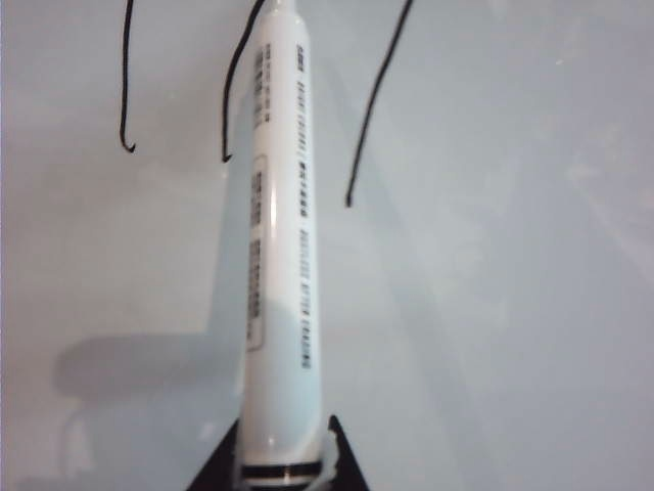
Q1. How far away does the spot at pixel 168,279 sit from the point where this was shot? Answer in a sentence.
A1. The spot at pixel 168,279 sits 8.1 inches from the camera.

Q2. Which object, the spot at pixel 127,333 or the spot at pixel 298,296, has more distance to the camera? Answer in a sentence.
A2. For the spot at pixel 127,333 versus the spot at pixel 298,296, the deeper object is the spot at pixel 127,333.

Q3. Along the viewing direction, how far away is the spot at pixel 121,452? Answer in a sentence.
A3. The spot at pixel 121,452 is at a depth of 10.5 inches.

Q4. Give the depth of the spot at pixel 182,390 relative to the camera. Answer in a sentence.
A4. The camera is separated from the spot at pixel 182,390 by 9.3 inches.

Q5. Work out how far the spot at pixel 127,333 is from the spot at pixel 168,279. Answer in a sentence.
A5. The spot at pixel 127,333 and the spot at pixel 168,279 are 1.7 inches apart.

